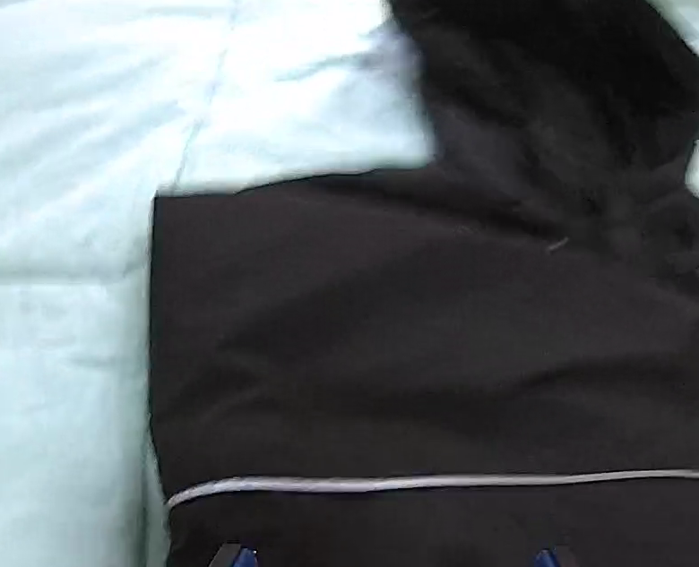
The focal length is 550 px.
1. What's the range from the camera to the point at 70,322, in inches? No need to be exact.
8 inches.
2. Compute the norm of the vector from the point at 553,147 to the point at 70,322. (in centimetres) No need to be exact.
28 centimetres.
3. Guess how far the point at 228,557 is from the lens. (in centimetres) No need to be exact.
10 centimetres.
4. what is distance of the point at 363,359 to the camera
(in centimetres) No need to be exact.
19 centimetres.
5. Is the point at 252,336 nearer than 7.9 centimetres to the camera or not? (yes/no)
No.
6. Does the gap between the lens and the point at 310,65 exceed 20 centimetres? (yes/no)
Yes.
